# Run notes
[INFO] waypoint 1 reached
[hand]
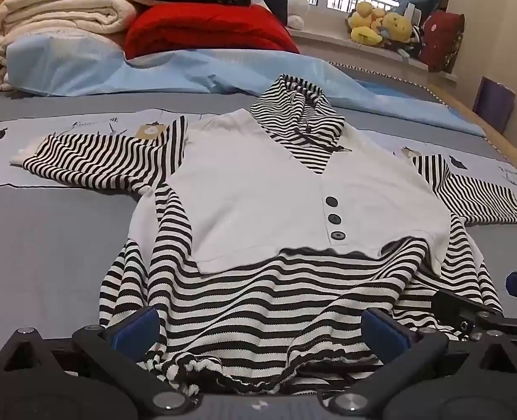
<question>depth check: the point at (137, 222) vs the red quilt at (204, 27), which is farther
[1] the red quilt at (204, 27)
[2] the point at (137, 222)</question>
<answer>[1]</answer>
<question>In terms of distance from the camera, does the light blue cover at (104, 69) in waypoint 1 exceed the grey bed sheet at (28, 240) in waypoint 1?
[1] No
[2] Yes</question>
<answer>[2]</answer>
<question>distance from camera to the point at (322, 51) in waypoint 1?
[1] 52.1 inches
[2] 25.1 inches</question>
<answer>[1]</answer>
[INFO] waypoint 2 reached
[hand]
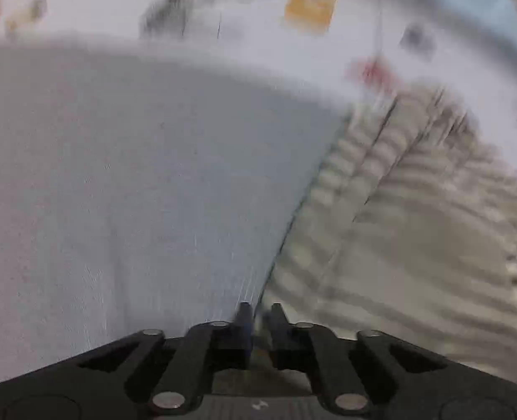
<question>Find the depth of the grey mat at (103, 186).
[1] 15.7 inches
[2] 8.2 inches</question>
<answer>[2]</answer>
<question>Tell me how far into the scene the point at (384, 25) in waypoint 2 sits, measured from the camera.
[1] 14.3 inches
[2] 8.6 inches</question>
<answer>[1]</answer>
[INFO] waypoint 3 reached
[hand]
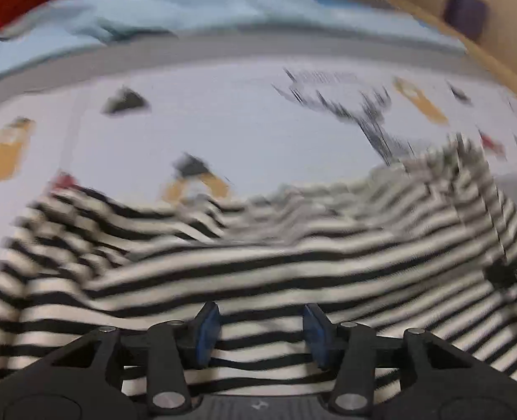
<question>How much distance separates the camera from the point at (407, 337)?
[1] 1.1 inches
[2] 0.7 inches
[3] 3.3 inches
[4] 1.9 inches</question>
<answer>[3]</answer>
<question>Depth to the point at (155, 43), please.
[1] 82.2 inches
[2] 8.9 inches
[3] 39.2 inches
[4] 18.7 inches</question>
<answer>[4]</answer>
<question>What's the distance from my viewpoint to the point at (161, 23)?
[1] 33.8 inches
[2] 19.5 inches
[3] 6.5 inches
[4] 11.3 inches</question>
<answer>[2]</answer>
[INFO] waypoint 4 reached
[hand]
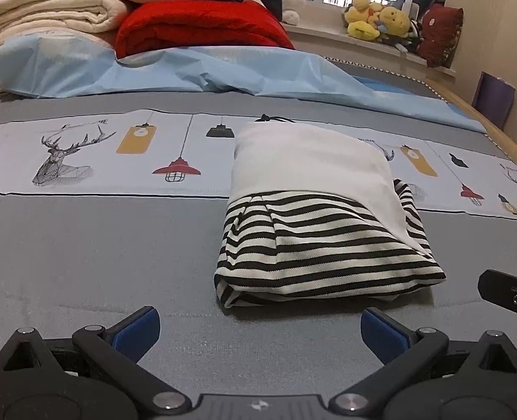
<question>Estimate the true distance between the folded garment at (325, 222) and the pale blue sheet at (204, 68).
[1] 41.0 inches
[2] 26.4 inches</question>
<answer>[2]</answer>
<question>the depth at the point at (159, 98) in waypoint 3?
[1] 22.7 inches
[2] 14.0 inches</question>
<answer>[2]</answer>
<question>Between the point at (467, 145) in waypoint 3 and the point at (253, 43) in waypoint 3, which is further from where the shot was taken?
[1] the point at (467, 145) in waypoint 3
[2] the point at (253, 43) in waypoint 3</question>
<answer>[2]</answer>
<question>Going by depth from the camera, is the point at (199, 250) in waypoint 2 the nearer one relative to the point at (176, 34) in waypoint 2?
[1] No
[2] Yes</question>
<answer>[2]</answer>
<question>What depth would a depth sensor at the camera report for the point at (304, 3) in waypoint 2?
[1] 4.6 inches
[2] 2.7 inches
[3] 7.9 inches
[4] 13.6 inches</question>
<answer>[4]</answer>
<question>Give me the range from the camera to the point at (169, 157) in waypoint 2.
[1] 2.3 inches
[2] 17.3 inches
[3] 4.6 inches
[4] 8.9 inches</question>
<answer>[4]</answer>
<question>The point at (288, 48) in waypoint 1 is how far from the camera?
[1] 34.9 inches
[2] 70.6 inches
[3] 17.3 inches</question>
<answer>[1]</answer>
